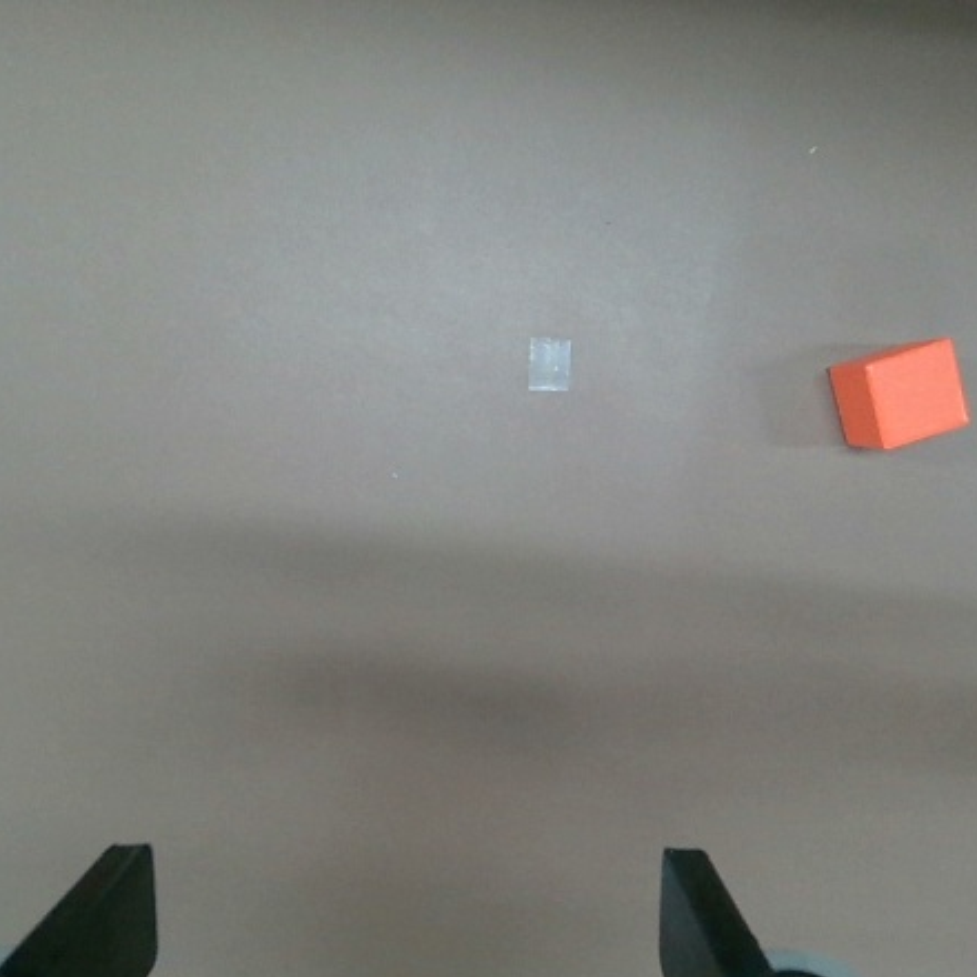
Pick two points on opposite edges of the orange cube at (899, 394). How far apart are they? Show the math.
True span ≈ 5.3 cm
Edges: (888, 349), (911, 441)
Span in pixels = √((911 − 888)² + (441 − 349)²) = 95 px
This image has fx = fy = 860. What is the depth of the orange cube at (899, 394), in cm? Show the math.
Distance from the camera = focal length × true span / span in pixels = 860 × 5.3 / 95 = 48.0 cm
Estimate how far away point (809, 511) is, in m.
0.525
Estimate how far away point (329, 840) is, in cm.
55.5
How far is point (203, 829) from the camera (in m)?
0.553
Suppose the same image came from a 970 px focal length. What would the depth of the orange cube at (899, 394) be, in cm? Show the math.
Distance from the camera = focal length × true span / span in pixels = 970 × 5.3 / 95 = 54.1 cm
